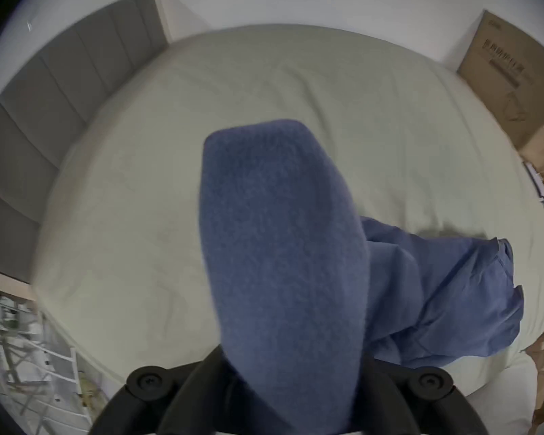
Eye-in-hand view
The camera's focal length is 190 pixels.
* **estimated depth of the surface at (430, 146):** 10 in
* **the surface at (409, 167) depth:** 9 in
* **distance camera to the surface at (160, 316):** 7 in
* **straight-line distance the surface at (426, 199) to the surface at (430, 146):** 5 in
* **camera depth of the surface at (422, 168):** 9 in
* **more distant: the surface at (383, 146) or the surface at (426, 199):** The surface at (383, 146)
